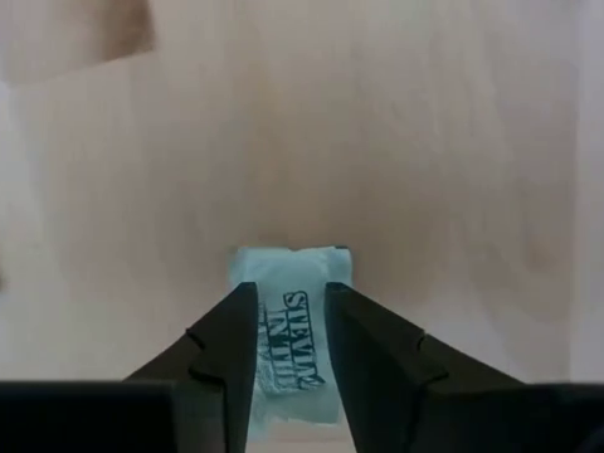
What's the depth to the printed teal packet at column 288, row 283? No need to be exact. 4 in
